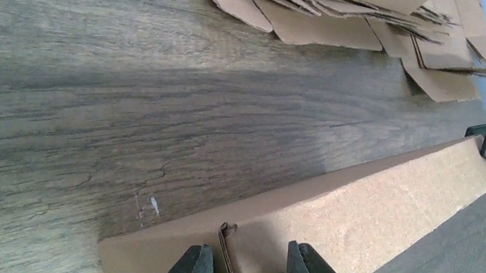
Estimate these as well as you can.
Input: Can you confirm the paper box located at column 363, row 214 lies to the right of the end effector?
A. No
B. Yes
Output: B.
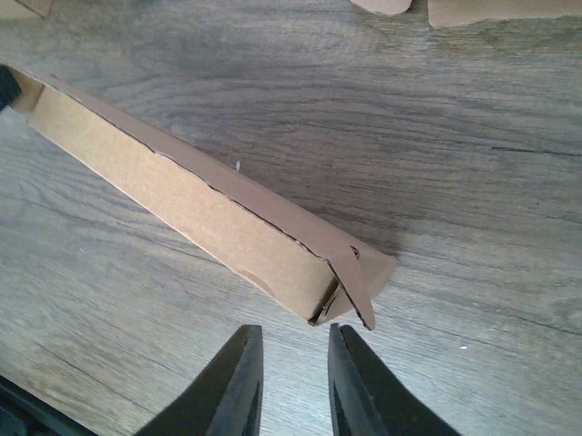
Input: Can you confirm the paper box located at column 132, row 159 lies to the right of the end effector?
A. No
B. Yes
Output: A.
